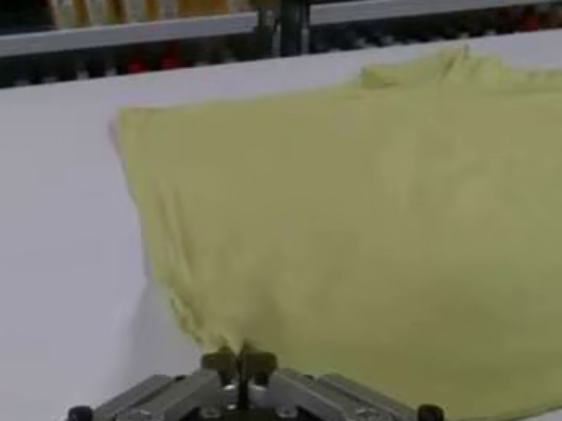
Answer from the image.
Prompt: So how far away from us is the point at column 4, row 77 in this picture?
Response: 1.206 m.

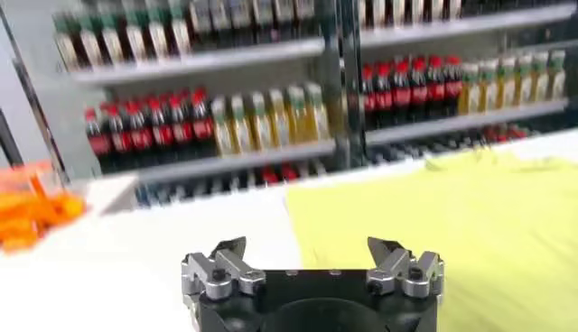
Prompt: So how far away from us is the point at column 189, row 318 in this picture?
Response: 0.273 m.

